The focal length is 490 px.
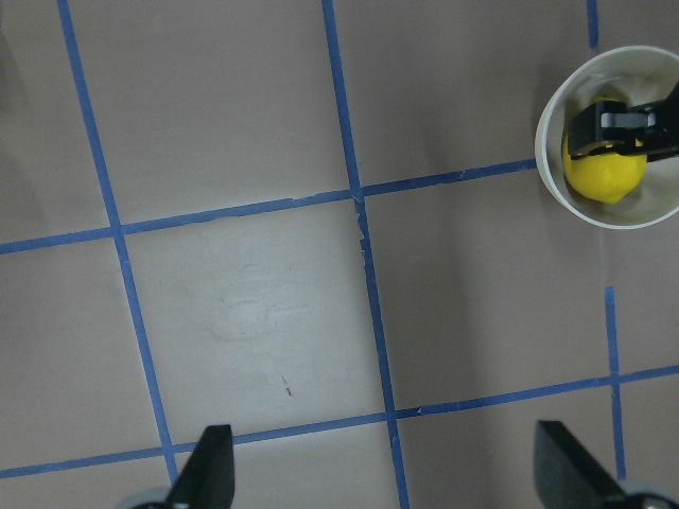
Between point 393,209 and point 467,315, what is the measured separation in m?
0.14

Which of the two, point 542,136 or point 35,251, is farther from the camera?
point 35,251

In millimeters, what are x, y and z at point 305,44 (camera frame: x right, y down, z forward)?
(-35, -198, 459)

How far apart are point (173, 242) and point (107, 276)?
76 millimetres

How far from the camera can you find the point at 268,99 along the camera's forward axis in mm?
467

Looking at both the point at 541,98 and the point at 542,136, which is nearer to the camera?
the point at 542,136

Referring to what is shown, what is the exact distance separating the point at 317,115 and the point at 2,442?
1.570ft

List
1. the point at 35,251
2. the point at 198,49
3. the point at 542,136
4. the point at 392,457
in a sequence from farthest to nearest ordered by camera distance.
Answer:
the point at 392,457 → the point at 35,251 → the point at 198,49 → the point at 542,136

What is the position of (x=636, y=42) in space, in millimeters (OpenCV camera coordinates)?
(279, -203, 466)

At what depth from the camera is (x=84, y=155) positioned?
47.2cm

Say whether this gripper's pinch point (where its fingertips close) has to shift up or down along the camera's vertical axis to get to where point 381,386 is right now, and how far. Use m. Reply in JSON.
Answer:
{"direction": "down", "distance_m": 0.080}

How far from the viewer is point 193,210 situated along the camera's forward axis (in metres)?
0.48

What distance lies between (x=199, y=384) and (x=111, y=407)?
97 millimetres

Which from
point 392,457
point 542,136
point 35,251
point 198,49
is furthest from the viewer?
point 392,457

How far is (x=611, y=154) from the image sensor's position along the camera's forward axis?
420 mm

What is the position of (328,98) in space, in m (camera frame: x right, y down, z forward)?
(-0.013, -0.151, 0.468)

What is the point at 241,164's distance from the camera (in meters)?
0.48

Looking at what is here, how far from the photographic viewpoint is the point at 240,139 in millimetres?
473

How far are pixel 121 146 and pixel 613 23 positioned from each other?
482 mm

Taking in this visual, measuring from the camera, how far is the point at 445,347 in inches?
20.20

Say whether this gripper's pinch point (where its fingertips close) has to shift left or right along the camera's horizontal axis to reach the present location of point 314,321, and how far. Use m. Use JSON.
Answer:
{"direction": "left", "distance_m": 0.041}

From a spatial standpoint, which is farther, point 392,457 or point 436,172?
point 392,457

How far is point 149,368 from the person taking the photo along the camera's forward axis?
0.51 m

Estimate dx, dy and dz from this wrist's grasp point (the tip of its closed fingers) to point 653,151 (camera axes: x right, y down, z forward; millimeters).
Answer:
(209, -133, 189)

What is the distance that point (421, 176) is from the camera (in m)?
0.48

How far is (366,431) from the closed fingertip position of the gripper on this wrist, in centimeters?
38.9

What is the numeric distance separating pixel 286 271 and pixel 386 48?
235 millimetres
